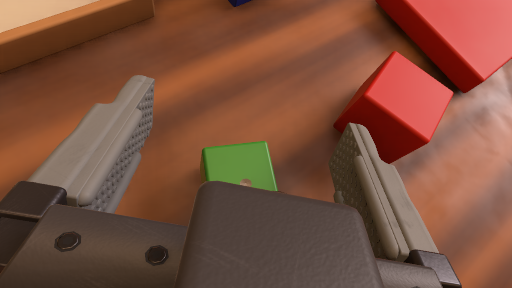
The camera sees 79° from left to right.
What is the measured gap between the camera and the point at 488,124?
238 mm

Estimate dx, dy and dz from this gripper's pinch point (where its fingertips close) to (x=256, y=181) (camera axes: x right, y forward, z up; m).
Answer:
(0.004, -0.006, -0.028)

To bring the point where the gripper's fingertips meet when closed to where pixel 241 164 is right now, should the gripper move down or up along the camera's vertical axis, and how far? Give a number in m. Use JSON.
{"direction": "down", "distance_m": 0.020}

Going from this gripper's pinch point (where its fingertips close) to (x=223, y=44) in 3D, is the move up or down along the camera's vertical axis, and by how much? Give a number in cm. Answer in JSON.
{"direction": "up", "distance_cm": 5.9}

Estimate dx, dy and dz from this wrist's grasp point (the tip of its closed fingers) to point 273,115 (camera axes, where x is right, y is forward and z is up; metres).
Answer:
(0.015, 0.045, 0.009)

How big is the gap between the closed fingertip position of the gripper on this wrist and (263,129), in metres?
0.040

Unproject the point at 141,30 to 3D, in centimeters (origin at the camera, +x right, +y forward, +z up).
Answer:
(-7.6, 20.7, 7.5)

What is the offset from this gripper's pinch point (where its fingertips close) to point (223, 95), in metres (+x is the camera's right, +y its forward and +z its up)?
(-0.017, 0.043, 0.021)

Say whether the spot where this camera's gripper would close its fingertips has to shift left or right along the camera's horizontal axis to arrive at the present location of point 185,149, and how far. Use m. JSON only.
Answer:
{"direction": "left", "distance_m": 0.038}

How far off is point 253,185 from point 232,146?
0.022 metres

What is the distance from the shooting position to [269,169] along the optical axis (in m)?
0.155

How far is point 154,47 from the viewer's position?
0.204m

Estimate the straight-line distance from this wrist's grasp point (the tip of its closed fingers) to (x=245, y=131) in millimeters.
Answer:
36

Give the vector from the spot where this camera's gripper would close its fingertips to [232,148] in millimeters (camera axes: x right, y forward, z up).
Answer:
(-8, -2, -12)

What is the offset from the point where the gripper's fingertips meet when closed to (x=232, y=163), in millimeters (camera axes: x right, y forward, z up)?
(-8, -5, -19)

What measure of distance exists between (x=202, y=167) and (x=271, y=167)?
35 millimetres

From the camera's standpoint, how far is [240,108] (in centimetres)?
20.0

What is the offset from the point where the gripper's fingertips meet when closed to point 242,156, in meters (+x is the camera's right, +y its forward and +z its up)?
(-0.003, -0.003, -0.016)

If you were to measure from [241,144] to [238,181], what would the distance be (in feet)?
0.064

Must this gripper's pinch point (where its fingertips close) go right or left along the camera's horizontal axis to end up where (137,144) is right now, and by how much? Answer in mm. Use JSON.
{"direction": "left", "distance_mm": 48}
